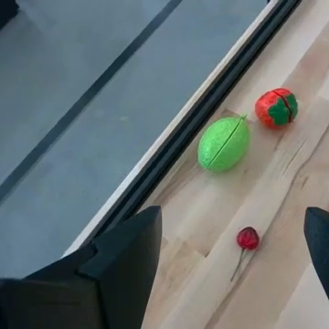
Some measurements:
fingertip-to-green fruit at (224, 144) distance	8.1 inches
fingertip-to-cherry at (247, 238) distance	7.5 inches
